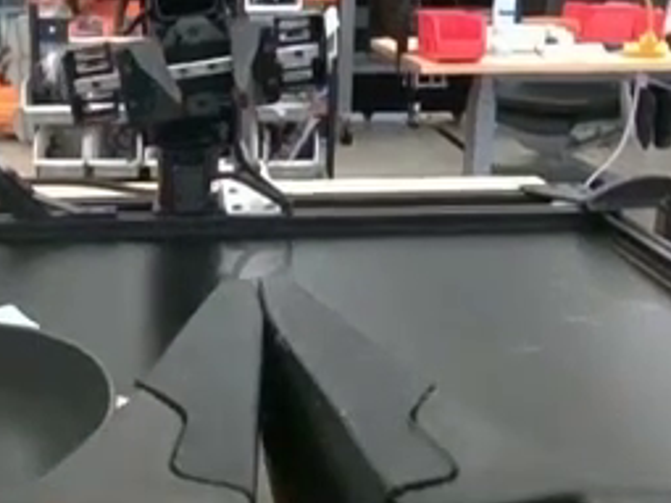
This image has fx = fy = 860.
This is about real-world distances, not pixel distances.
How much is the distance from pixel (348, 61) to pixel (572, 161)?
Answer: approximately 3.7 ft
Which of the two, pixel (661, 483) or pixel (440, 104), is further from the camera?
Answer: pixel (440, 104)
Checking: how far is pixel (330, 138) from my camera right now?
Answer: approximately 8.4 ft
How far does pixel (414, 156) sit from pixel (440, 104)?
Answer: approximately 1.2 ft
How much further away from here is pixel (572, 161) than pixel (348, 61)?
Answer: approximately 2.4 ft
Along the viewing direction, how far away is pixel (414, 156)?
Answer: approximately 11.4 ft
Please verify whether the lens is less than 7 ft from pixel (443, 127).
Answer: no
If you stretched a string from pixel (330, 138) straight to pixel (443, 127), how long would it be?
Answer: approximately 4.2 ft
